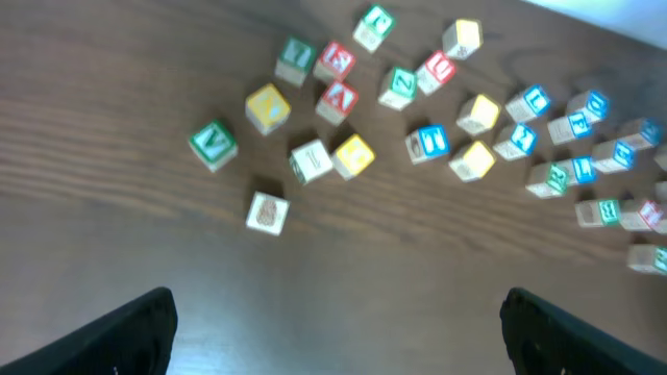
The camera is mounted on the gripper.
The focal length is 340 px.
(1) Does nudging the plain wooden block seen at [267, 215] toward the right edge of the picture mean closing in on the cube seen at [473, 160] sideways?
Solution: yes
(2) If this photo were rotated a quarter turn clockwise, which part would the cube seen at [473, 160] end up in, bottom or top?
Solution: bottom
